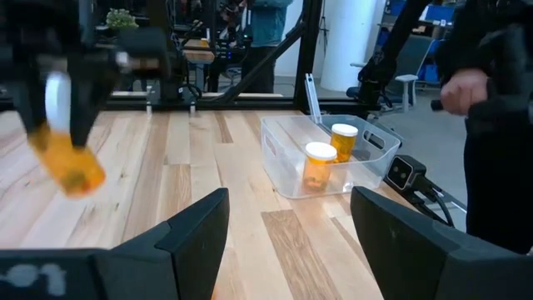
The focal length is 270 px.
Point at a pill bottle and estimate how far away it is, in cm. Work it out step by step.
Pixel: (321, 153)
Opposite edges: (317, 192), (321, 143)
Span in pixels = √((321 − 317)² + (192 − 143)²) = 49 px
Actual span ≈ 7.4 cm
Distance = focal length × actual span / span in pixels = 270 × 7.4 / 49 = 40.8 cm
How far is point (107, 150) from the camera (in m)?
0.484
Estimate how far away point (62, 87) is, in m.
0.209
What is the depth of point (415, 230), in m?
0.067
